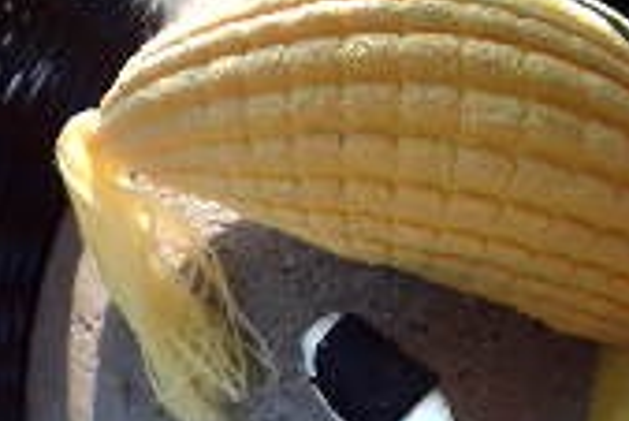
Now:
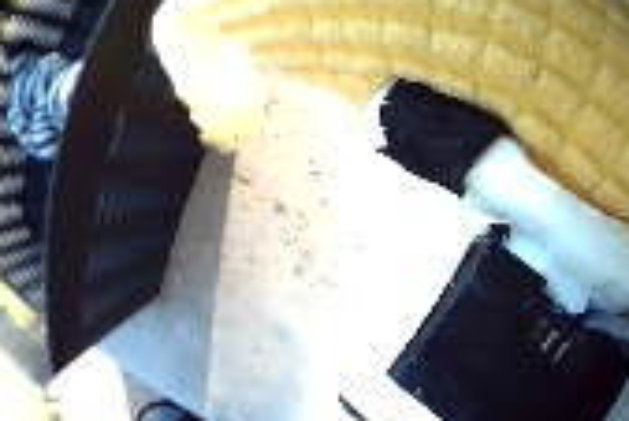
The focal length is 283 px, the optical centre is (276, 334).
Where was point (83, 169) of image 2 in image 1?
moved
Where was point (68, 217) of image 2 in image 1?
moved
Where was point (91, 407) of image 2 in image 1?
out of view
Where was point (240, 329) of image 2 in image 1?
out of view
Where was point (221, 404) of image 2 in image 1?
out of view
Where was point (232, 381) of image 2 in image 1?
out of view
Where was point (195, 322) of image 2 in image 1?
out of view
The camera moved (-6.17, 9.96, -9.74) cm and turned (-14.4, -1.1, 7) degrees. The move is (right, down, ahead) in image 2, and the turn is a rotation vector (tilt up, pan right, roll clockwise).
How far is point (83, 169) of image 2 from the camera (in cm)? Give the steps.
Match in image 1: it moved, so can't triangulate
Estimated depth ≈ 11.0 cm
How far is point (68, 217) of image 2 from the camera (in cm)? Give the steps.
Match in image 1: it moved, so can't triangulate
Estimated depth ≈ 12.0 cm
